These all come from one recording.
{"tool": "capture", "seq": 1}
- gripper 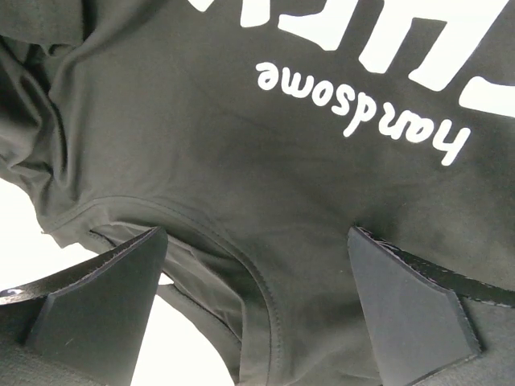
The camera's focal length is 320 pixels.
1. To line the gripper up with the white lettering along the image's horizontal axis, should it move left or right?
Right
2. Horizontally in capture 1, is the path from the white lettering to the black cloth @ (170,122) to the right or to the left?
Left
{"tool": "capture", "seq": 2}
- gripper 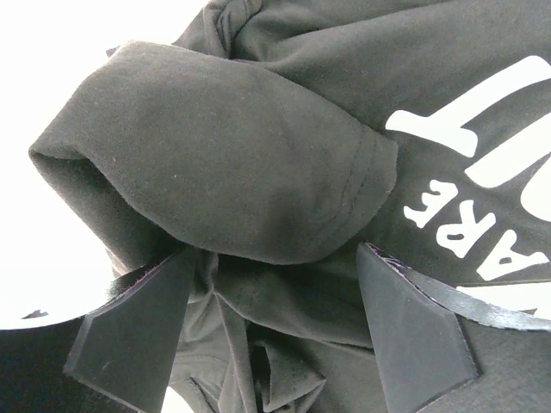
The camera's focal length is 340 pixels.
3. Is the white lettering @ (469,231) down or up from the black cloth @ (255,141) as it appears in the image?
Down
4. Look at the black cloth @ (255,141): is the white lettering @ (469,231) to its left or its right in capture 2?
Right
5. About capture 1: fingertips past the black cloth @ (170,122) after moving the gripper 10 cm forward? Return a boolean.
True
